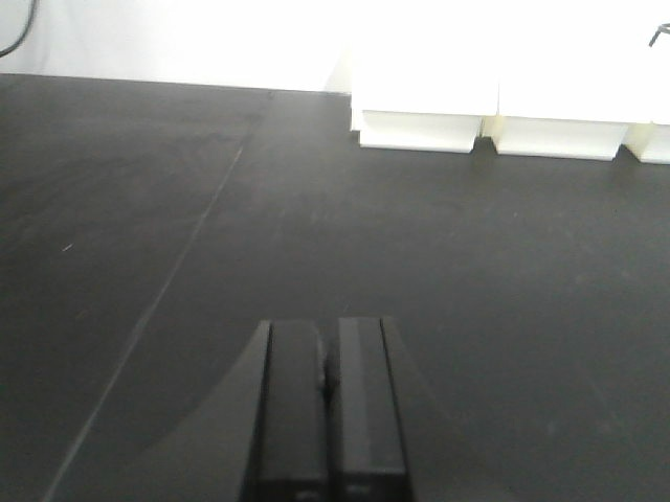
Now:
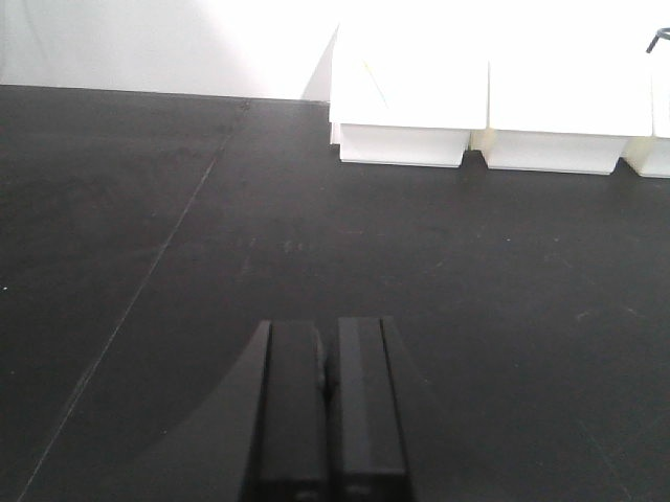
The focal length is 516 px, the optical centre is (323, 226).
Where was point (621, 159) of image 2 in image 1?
[622, 145]
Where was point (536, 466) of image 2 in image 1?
[531, 395]
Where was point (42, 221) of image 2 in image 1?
[94, 193]
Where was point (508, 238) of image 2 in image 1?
[514, 214]
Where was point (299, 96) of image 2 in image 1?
[322, 88]
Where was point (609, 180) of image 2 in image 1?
[612, 165]
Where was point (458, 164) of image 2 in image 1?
[469, 150]
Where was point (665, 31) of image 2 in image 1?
[666, 27]
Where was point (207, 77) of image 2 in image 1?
[235, 69]
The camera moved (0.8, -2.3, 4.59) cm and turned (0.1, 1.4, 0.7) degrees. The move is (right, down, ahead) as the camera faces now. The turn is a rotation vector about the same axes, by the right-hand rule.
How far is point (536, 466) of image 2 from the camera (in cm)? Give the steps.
In image 1: (531, 395)
Lens distortion: small
Without the rotation = (531, 395) rotated by (-0.1, -1.4, -0.7) degrees = (519, 392)
Parallax in y = 392 − 466 = -74 px
Pixels from centre = 392 − 226 = 166 px
Depth = (focal length × move down − pixels from centre × move ahead) / parallax = (516 × (-2.3) − 166 × 4.59) / (-74) = (-1186.8 − 761.94) / (-74) = -1948.74 / (-74) = 26.3 cm
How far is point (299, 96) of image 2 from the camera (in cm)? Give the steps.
In image 1: (322, 88)
Lens distortion: small
Without the rotation = (322, 88) rotated by (-0.1, -1.4, -0.7) degrees = (308, 89)
Parallax in x = 308 − 299 = 9 px, too small to triangulate
Depth ≈ 73.9 cm
